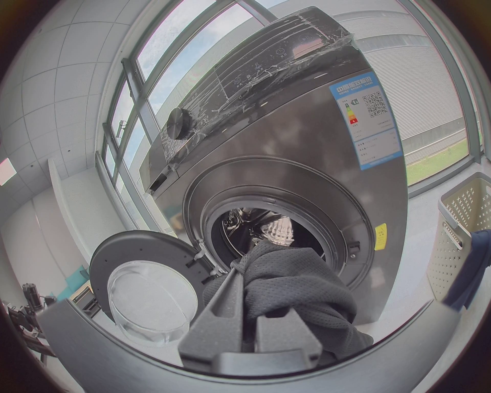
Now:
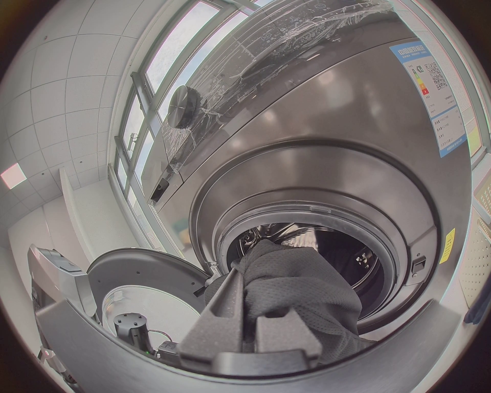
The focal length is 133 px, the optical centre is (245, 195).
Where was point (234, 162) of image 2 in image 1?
[215, 167]
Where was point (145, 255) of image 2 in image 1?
[147, 235]
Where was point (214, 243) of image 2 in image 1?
[202, 224]
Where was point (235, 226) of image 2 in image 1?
[216, 209]
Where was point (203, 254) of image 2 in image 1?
[193, 234]
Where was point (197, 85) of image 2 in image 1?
[190, 108]
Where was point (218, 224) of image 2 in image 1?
[204, 208]
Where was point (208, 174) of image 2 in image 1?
[197, 173]
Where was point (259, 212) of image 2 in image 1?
[232, 200]
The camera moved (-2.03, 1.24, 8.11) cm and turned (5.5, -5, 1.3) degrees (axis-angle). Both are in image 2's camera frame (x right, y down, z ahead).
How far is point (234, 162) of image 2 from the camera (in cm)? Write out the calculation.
Same point in image 1: (215, 167)
Lens distortion: small
Without the rotation = (215, 167) rotated by (-5.5, 5, -1.3) degrees = (227, 181)
Disparity in y = 181 − 162 = 19 px
Pixels from centre = 181 − 195 = -14 px
Depth = (focal length × move down − pixels from centre × move ahead) ÷ disparity = (133 × 1.24 − (-14) × 8.11) ÷ 19 = (164.92 − (-113.54)) ÷ 19 = 278.46 ÷ 19 = 14.7 cm
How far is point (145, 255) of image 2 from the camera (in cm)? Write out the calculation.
Same point in image 1: (147, 235)
Lens distortion: too large to triangulate
Estimated depth ≈ 23.7 cm
